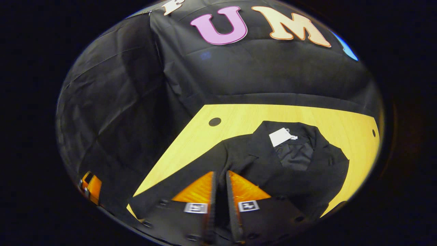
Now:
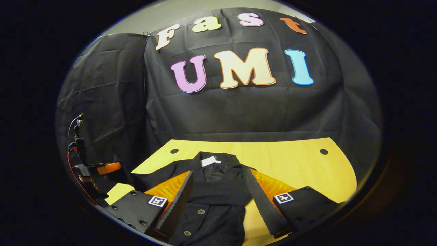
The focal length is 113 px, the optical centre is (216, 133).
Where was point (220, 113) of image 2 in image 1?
[271, 69]
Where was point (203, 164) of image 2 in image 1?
[274, 143]
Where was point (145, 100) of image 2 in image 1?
[161, 63]
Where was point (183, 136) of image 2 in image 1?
[218, 99]
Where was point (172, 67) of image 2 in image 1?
[192, 23]
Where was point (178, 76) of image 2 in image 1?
[203, 30]
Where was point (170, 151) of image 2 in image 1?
[209, 123]
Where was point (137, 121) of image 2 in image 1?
[155, 90]
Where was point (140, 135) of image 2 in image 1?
[162, 107]
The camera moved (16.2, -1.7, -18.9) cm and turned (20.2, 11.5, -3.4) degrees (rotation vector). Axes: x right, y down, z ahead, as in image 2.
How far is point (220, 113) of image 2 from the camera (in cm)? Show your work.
Match in image 1: (271, 69)
Lens distortion: too large to triangulate
Estimated depth: about 76.1 cm
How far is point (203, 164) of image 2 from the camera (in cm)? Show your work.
Match in image 1: (274, 143)
Lens distortion: too large to triangulate
Estimated depth: about 48.6 cm
